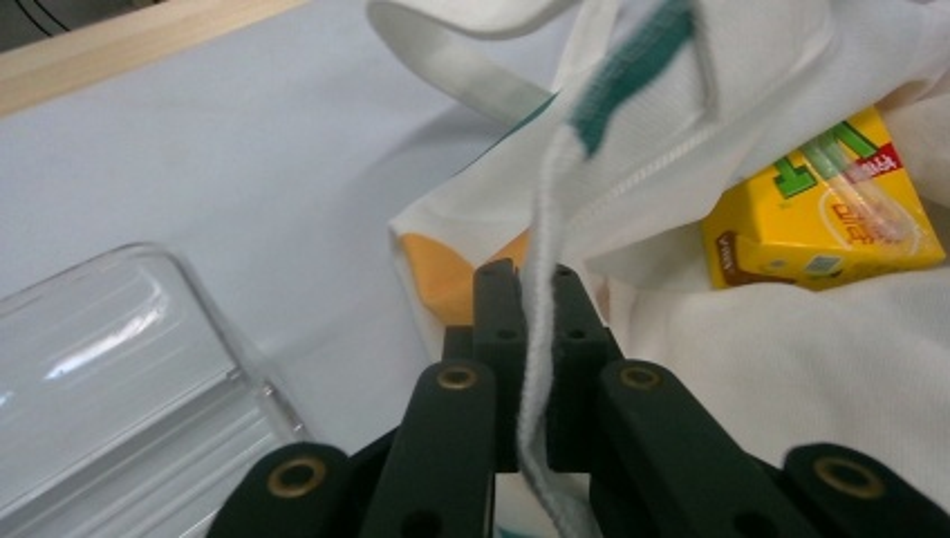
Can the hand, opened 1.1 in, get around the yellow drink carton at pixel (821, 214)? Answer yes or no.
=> No
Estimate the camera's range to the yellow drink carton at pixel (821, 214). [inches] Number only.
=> 6.9
